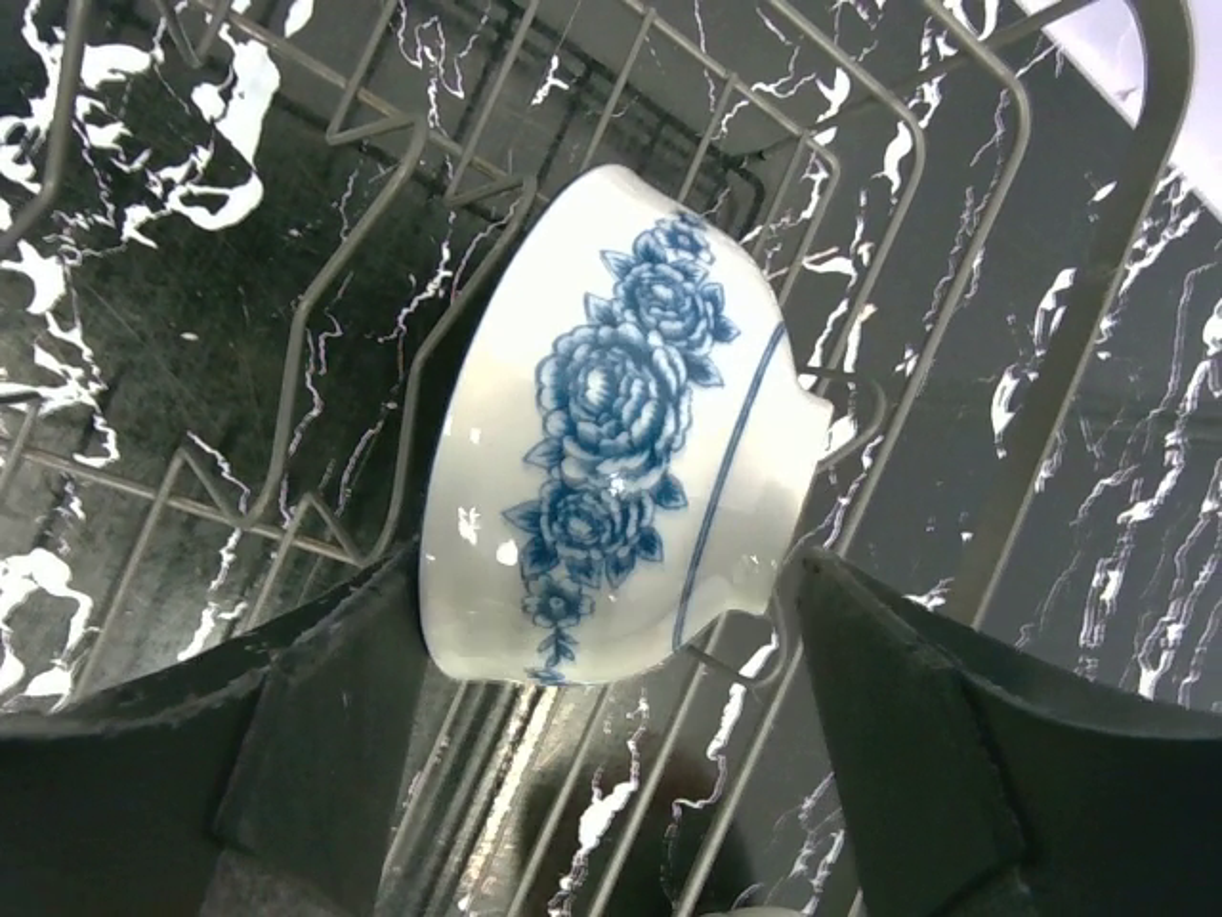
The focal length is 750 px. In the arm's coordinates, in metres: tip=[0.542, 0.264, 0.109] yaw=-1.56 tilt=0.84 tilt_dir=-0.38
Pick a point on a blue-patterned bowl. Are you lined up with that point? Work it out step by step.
Blue-patterned bowl: at (634, 438)
Spot straight below the gripper: (609, 564)
Offset right in the image: about -0.005 m, after correcting for the viewing angle (in raw pixels, the point is right of the landing spot)
Offset up in the image: about 0.027 m
Image right, in the arm's axes = (cos(yaw), sin(yaw)) = (cos(-1.56), sin(-1.56)) = (0.011, -1.000)
Image up, in the arm's axes = (-sin(yaw), cos(yaw)) = (1.000, 0.011)
Move = offset right * image right + offset up * image up = -0.005 * (0.011, -1.000) + 0.027 * (1.000, 0.011) = (0.027, 0.005) m
Target = tip + move = (0.542, 0.264) + (0.027, 0.005) = (0.569, 0.269) m
Length of the move = sqrt(0.027^2 + 0.005^2) = 0.027 m
Lined up (within 0.02 m)? 0.027 >= 0.02, so no
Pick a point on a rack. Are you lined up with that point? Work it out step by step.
Rack: at (468, 778)
Spot straight below the gripper: (609, 564)
Offset right in the image: about -0.011 m
Offset up in the image: about -0.094 m
Image right, in the arm's axes = (cos(yaw), sin(yaw)) = (cos(-1.56), sin(-1.56)) = (0.011, -1.000)
Image up, in the arm's axes = (-sin(yaw), cos(yaw)) = (1.000, 0.011)
Move = offset right * image right + offset up * image up = -0.011 * (0.011, -1.000) + (-0.094) * (1.000, 0.011) = (-0.094, 0.010) m
Target = tip + move = (0.542, 0.264) + (-0.094, 0.010) = (0.448, 0.274) m
Length of the move = sqrt((-0.094)^2 + 0.010^2) = 0.095 m
Lined up (within 0.02 m)? 0.095 >= 0.02, so no
